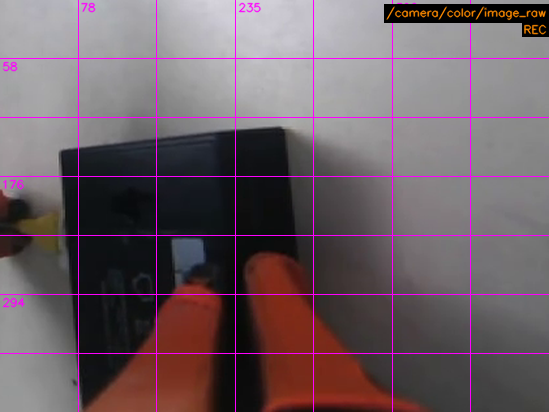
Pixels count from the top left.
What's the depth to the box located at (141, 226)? 126 mm
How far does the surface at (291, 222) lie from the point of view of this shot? 135 mm
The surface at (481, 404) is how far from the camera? 123 mm
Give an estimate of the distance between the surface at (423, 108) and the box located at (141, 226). 58 mm
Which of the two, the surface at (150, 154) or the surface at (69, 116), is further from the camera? The surface at (69, 116)
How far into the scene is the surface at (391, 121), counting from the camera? 124 mm
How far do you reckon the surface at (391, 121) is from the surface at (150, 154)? 47 mm
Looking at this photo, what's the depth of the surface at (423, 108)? 120 mm
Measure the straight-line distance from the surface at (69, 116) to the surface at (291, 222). 86 mm
